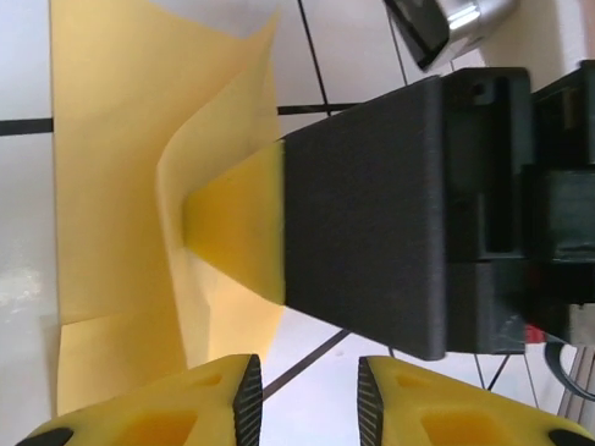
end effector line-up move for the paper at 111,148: Left 5.8 centimeters, then up 2.3 centimeters
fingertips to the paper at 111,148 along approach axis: 6.4 centimeters
